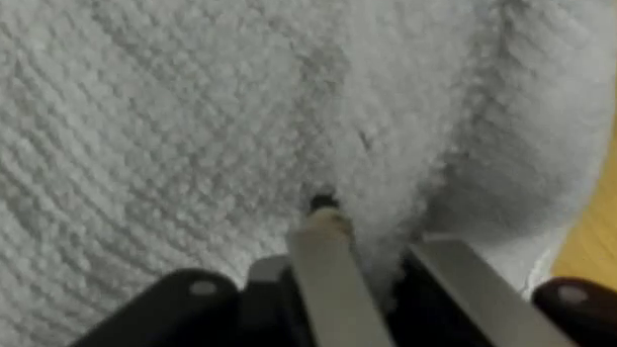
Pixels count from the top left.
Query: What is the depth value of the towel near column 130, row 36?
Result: 14.5 cm
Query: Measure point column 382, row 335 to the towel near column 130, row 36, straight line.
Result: 7.9 cm
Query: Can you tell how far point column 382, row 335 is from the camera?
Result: 10.2 cm
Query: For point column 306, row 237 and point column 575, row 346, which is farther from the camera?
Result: Point column 306, row 237
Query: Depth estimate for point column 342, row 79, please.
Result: 15.5 cm
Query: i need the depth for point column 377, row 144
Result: 15.7 cm
